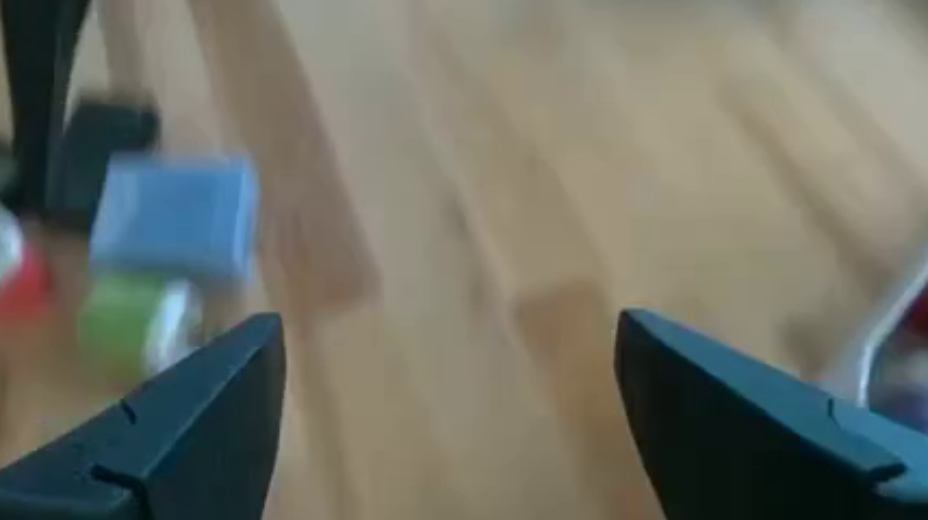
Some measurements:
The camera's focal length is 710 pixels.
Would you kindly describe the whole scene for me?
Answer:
The photo looks past two dark gripper jaws at a blurry wooden surface with light and darker brown strips. Several small coloured items sit on the left, and part of a pale-rimmed object shows at the right edge. The middle of the surface looks clear.
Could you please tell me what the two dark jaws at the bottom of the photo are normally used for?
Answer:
They are normally used for grasping and holding objects between them.
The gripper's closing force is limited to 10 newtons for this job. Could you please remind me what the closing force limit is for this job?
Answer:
The closing force limit is 10 newtons.
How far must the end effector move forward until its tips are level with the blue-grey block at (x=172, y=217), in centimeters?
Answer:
15.3
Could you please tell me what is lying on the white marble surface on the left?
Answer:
The surface is actually wood-patterned rather than white marble, and some small, blurry coloured items are on its left side.
